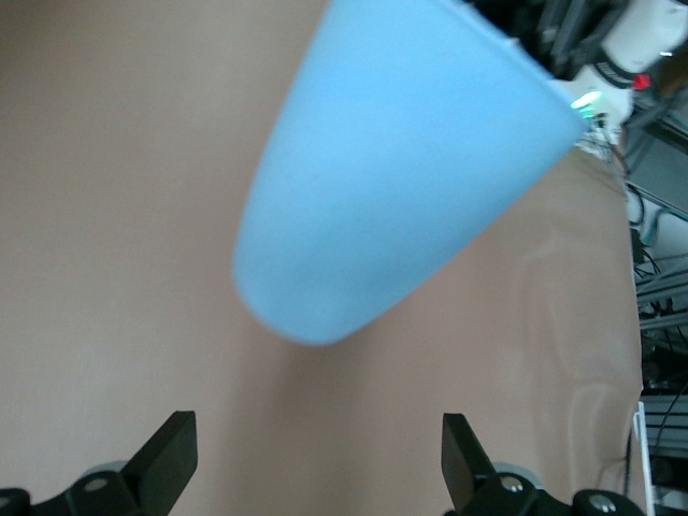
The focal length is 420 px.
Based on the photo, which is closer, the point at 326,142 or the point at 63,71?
the point at 326,142

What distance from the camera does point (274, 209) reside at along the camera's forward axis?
0.237m

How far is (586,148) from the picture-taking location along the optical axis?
90.3cm

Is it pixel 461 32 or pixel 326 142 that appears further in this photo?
pixel 326 142

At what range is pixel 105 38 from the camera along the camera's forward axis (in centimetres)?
56.2

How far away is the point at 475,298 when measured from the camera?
655mm

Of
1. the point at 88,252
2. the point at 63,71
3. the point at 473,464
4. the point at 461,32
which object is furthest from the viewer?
the point at 63,71

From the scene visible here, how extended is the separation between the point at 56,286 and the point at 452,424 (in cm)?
46.9

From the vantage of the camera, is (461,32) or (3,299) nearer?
(461,32)

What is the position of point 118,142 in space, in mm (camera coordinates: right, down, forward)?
(-290, -153, 524)

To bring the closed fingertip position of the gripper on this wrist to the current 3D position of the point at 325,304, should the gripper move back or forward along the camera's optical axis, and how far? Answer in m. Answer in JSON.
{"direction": "forward", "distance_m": 0.097}

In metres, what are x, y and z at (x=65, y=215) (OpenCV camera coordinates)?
(-0.324, -0.054, 0.474)

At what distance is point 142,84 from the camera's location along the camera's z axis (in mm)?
561

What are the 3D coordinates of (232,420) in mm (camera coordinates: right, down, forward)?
(-130, 180, 471)

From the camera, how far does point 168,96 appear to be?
22.44 inches

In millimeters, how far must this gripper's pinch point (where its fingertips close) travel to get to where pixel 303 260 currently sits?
102

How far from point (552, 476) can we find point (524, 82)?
0.624m

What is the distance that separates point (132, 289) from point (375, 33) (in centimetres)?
41.7

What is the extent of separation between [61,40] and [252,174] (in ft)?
0.967

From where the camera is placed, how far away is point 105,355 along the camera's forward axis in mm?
446

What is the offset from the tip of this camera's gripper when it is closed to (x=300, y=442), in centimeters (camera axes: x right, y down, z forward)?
(-4.5, 15.0, 32.6)

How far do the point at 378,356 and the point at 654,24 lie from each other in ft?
2.557

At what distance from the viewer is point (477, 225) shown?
221 millimetres

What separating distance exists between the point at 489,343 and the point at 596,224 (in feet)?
1.304

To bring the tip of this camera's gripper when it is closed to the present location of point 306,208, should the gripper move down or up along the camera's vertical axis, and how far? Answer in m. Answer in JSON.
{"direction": "up", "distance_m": 0.092}

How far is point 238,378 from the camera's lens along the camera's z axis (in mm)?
487

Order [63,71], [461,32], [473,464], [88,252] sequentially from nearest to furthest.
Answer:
[473,464] < [461,32] < [88,252] < [63,71]
